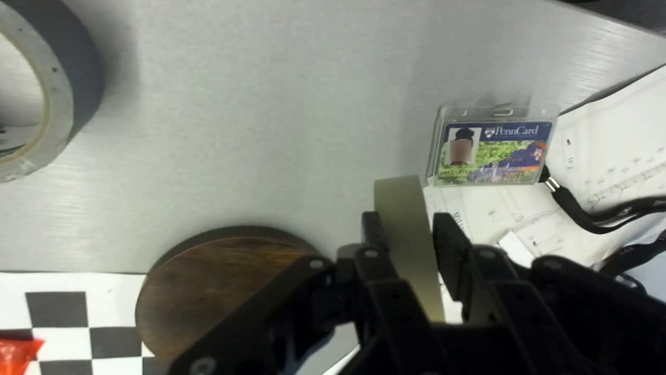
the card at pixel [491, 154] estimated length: 9.1 cm
